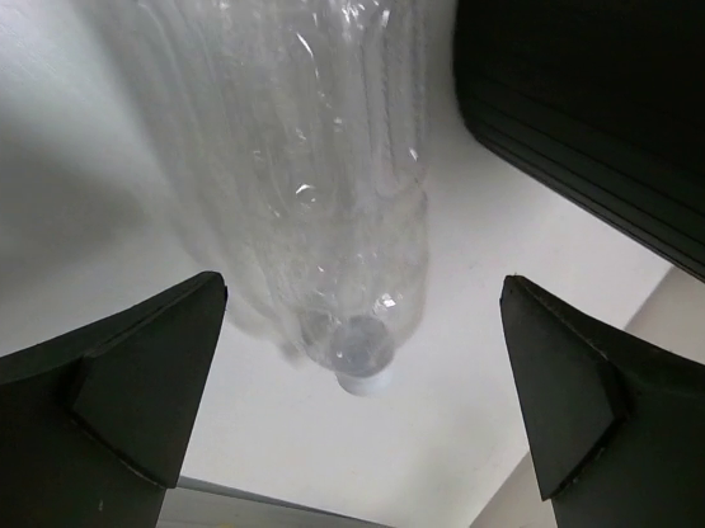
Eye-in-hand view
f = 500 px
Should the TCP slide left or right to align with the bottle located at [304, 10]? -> For the bottle located at [304, 10], it's left.
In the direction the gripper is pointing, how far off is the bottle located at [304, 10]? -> Still 0.078 m.
